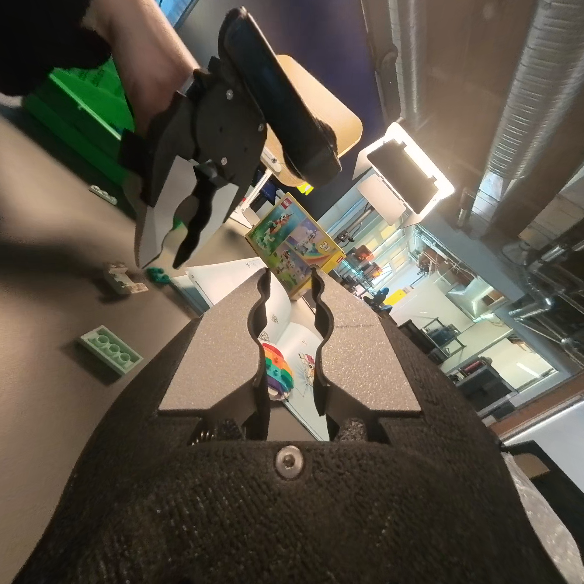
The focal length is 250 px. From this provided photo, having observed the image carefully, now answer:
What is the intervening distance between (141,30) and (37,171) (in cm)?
14.8

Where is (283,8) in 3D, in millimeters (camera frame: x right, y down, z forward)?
(-40, -1347, 1166)

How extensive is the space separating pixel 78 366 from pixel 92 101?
387 mm

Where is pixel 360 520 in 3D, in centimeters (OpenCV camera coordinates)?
(1.2, 4.0, 4.2)

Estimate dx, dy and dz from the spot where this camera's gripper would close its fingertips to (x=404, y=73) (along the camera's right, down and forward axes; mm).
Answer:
(1250, -2426, 2578)

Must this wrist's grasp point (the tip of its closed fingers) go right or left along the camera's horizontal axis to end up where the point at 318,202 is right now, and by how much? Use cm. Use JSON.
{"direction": "right", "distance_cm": 24.8}

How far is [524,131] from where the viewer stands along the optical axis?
213.2 cm

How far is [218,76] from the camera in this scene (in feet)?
0.50

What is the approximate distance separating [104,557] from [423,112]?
432.0 centimetres

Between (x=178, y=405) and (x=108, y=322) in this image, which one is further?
(x=108, y=322)

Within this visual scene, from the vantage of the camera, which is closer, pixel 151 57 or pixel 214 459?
pixel 214 459

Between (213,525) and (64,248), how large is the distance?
8.39 inches

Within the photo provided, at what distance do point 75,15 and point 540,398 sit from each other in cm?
562.9

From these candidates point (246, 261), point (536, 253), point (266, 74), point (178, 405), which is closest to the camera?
point (178, 405)

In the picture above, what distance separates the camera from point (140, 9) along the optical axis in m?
0.15

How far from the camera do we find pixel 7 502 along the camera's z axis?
0.09 m

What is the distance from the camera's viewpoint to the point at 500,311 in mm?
4817

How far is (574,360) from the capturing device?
170.83 inches

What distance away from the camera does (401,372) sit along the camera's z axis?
0.07m

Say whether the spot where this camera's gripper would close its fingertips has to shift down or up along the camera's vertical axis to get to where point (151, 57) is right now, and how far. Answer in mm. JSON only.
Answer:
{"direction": "up", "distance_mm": 141}

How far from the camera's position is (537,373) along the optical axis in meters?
4.77

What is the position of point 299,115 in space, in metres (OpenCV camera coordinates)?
(0.005, -0.104, 0.144)

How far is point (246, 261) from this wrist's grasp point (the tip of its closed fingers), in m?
0.22

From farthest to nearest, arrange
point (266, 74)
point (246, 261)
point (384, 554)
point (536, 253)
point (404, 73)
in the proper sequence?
point (536, 253) → point (404, 73) → point (246, 261) → point (266, 74) → point (384, 554)

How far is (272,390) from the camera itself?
231 millimetres

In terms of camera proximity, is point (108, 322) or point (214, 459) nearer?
point (214, 459)

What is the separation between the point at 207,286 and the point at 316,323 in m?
0.18
